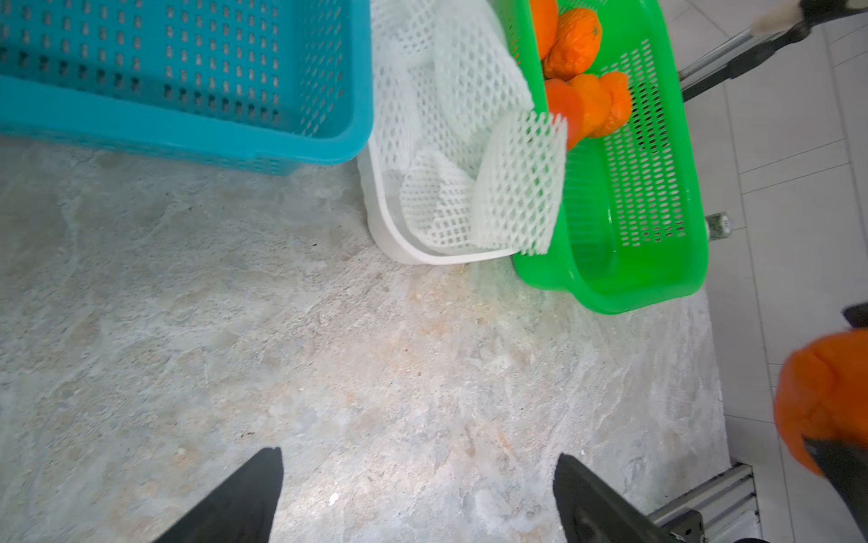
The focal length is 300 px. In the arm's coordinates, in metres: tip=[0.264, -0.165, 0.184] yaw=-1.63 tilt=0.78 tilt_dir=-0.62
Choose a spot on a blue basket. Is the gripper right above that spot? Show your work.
Blue basket: at (236, 83)
Going straight down, the gripper lands at: (323, 386)
Offset right in the picture ≈ -0.079 m
Offset up in the picture ≈ 0.221 m
Picture right, in the arm's axes = (cos(yaw), sin(yaw)) = (cos(-1.63), sin(-1.63)) = (-0.059, -0.998)
Picture up, in the arm's axes = (-sin(yaw), cos(yaw)) = (0.998, -0.059)
Move = offset right * picture right + offset up * picture up = -0.079 * (-0.059, -0.998) + 0.221 * (0.998, -0.059) = (0.225, 0.066) m
New position = tip + move = (0.264, -0.165) + (0.225, 0.066) = (0.489, -0.099) m
Distance to move = sqrt(0.225^2 + 0.066^2) = 0.234 m
Lined up (within 0.02 m)? 0.234 >= 0.02, so no
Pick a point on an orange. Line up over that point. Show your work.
Orange: at (586, 83)
Going straight down, the gripper lands at: (323, 386)
Offset right in the picture ≈ 0.268 m
Offset up in the picture ≈ 0.309 m
Picture right, in the arm's axes = (cos(yaw), sin(yaw)) = (cos(-1.63), sin(-1.63)) = (-0.059, -0.998)
Picture up, in the arm's axes = (-sin(yaw), cos(yaw)) = (0.998, -0.059)
Move = offset right * picture right + offset up * picture up = 0.268 * (-0.059, -0.998) + 0.309 * (0.998, -0.059) = (0.293, -0.286) m
New position = tip + move = (0.264, -0.165) + (0.293, -0.286) = (0.557, -0.451) m
Distance to move = sqrt(0.293^2 + (-0.286)^2) = 0.409 m
Lined up before the move (within 0.02 m)? 0.409 >= 0.02, so no
